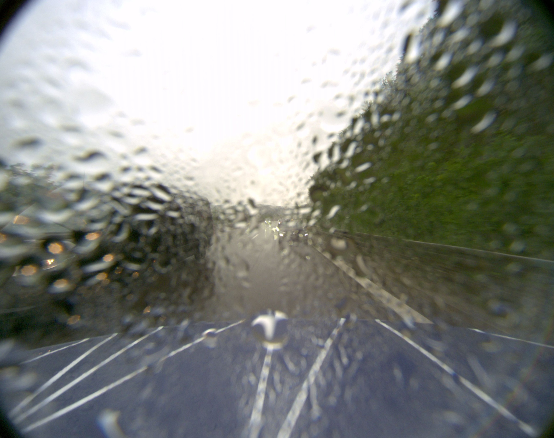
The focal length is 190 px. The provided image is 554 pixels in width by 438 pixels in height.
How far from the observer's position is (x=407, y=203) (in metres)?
8.24

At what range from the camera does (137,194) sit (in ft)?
14.6

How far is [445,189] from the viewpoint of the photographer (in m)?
7.34

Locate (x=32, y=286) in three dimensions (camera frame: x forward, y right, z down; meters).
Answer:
(2.69, -3.40, 0.90)

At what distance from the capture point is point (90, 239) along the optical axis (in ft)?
11.0

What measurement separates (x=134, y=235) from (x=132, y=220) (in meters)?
0.61

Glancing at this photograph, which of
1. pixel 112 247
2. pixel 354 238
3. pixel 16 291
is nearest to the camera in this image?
pixel 16 291

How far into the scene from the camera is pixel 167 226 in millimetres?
5301

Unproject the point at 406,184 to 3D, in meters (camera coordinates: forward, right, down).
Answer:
(9.93, 6.54, -1.90)

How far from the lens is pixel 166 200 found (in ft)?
18.2

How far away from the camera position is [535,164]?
15.1 feet

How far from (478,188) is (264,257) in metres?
7.45

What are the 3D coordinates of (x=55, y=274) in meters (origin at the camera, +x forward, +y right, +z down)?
(2.84, -3.25, 0.79)

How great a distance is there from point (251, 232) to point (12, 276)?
69.5ft

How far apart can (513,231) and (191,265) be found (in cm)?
913

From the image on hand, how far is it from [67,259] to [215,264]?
15.2 feet

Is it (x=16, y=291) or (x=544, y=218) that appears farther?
(x=544, y=218)

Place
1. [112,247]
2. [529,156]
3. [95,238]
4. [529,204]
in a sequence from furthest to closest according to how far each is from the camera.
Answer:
[529,156], [529,204], [112,247], [95,238]

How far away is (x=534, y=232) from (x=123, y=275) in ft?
27.0

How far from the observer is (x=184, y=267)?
679cm

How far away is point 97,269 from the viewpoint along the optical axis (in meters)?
3.18

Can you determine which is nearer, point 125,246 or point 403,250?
point 125,246

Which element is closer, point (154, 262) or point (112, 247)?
point (112, 247)
